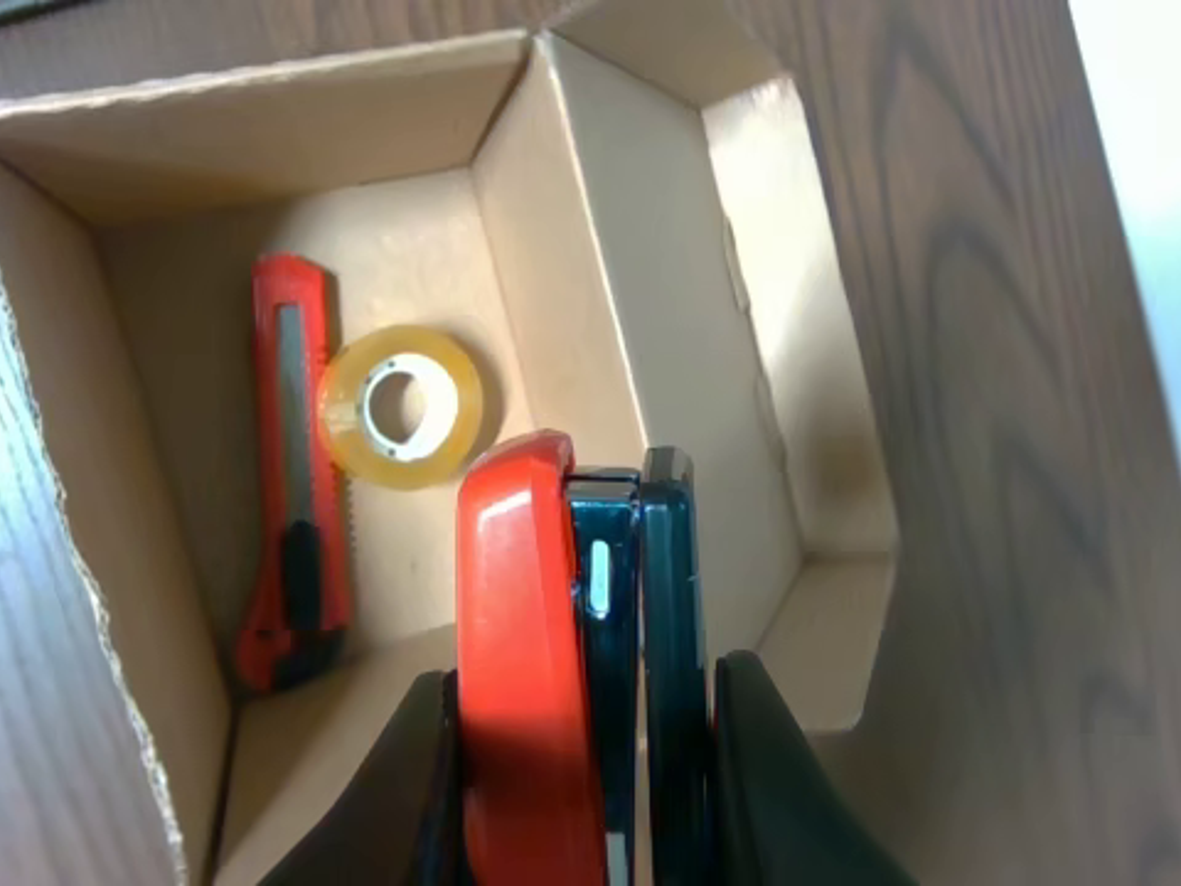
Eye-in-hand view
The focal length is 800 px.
Prompt: Suppose the tape roll and the orange box cutter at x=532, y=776 were shifted, keeping their distances from the camera, so it looked straight through both. Which would be in front, the tape roll or the orange box cutter?
Response: the orange box cutter

Prompt: If the two objects were actually the same size, which would look bigger in the image, the tape roll or the orange box cutter?
Response: the orange box cutter

Prompt: If the image is covered over from the bottom upward, is the orange box cutter hidden before the tape roll?
Response: yes

Prompt: A card covers exactly one half of the image, left or right. Which half must it be if the tape roll is showing?
Response: right

